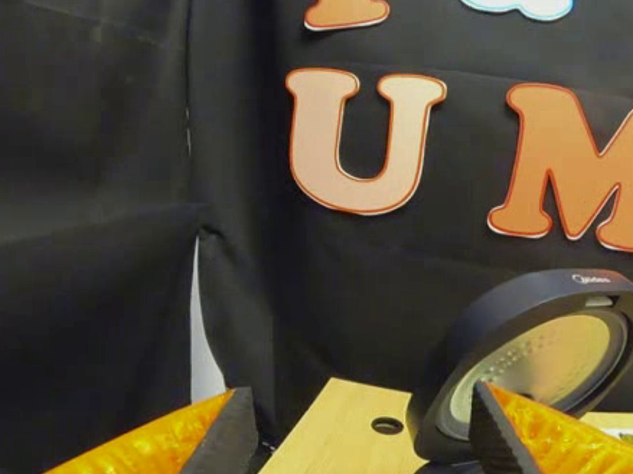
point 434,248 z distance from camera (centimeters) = 87
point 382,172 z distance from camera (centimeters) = 88
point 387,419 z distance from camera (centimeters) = 78
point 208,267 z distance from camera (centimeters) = 107
